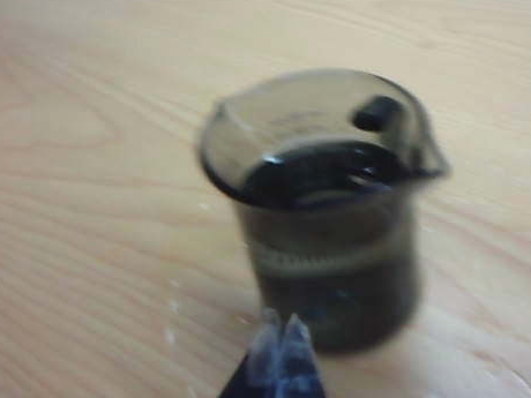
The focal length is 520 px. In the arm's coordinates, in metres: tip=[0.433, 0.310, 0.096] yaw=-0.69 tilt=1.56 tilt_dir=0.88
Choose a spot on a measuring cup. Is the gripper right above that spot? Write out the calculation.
Measuring cup: at (322, 156)
Going straight down, the gripper lands: below the image
Error right in the image ≈ 0.003 m
Error up in the image ≈ 0.071 m
Image right, in the arm's axes = (cos(yaw), sin(yaw)) = (cos(-0.69), sin(-0.69)) = (0.771, -0.637)
Image up, in the arm's axes = (-sin(yaw), cos(yaw)) = (0.637, 0.771)
Move = error right × image right + error up × image up = 0.003 × (0.771, -0.637) + 0.071 × (0.637, 0.771) = (0.048, 0.053) m
New position = tip + move = (0.433, 0.310) + (0.048, 0.053) = (0.481, 0.363) m
Distance to move = √(0.048² + 0.053²) = 0.072 m
Lined up (within 0.02 m)? 0.072 ≥ 0.02, so no
